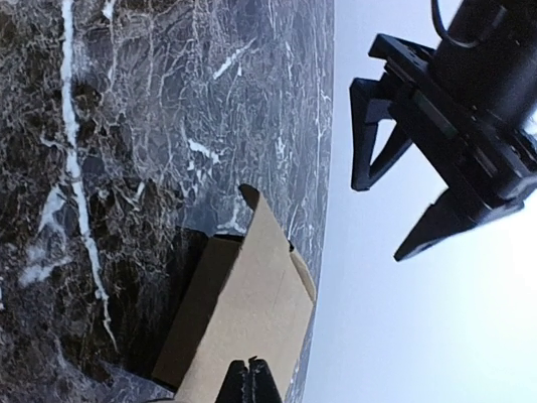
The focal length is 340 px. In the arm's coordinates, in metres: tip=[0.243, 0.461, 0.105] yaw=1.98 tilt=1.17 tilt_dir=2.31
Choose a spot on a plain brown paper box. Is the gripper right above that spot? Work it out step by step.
Plain brown paper box: pixel (249, 300)
Spot straight below the gripper: (58, 304)
Gap right in the picture ≈ 0.071 m
Gap up in the picture ≈ -0.012 m
Picture right, in the arm's axes = (cos(yaw), sin(yaw)) = (cos(1.98), sin(1.98)) = (-0.398, 0.917)
Picture up, in the arm's axes = (-sin(yaw), cos(yaw)) = (-0.917, -0.398)
Move = gap right * picture right + gap up * picture up = 0.071 * (-0.398, 0.917) + (-0.012) * (-0.917, -0.398) = (-0.017, 0.070) m
Target = tip + move = (0.243, 0.461) + (-0.017, 0.070) = (0.226, 0.531) m
Length of the move = sqrt((-0.017)^2 + 0.070^2) = 0.072 m
Lined up (within 0.02 m)? 0.072 >= 0.02, so no
